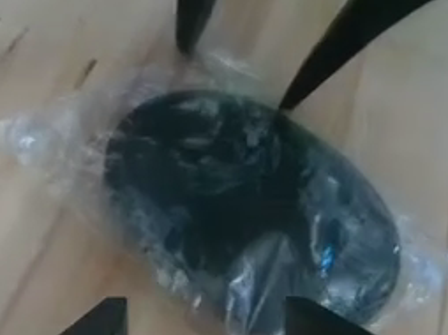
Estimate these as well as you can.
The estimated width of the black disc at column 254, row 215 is 99 millimeters.
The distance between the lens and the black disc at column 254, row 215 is 176 millimeters.
